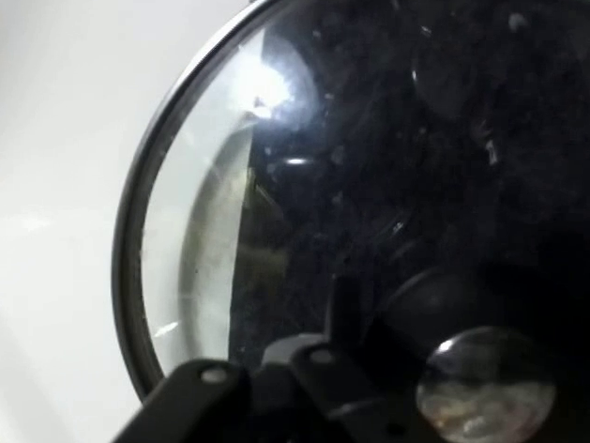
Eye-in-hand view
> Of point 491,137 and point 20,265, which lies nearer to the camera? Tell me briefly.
Weighing point 491,137 against point 20,265 for camera distance, the nearer is point 491,137.
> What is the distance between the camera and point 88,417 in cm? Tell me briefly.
The camera sees point 88,417 at a depth of 23.0 centimeters.
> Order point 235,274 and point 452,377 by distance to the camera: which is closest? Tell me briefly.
Comparing point 235,274 and point 452,377, the smaller distance from the camera belongs to point 452,377.
